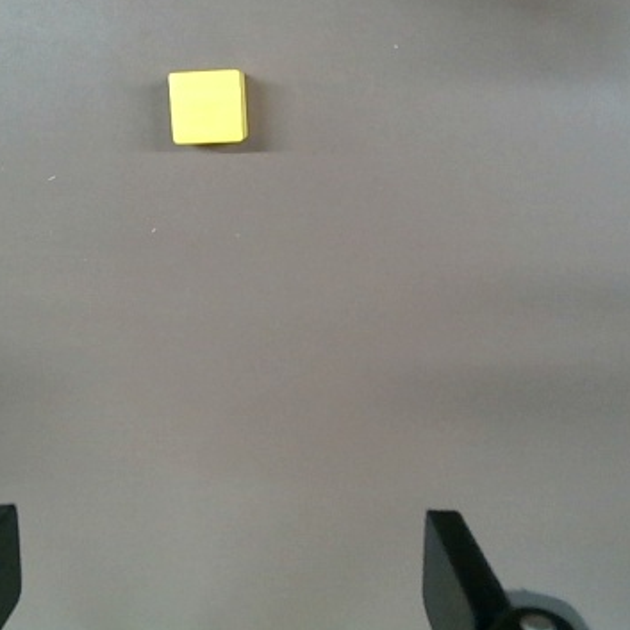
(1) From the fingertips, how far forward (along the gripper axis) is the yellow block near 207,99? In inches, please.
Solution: 13.2 inches
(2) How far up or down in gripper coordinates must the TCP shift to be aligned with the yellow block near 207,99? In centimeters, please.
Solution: 14.5 centimeters up
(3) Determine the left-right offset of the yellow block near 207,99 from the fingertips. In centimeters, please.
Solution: 3.2 centimeters left
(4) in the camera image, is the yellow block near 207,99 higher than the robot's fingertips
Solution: yes
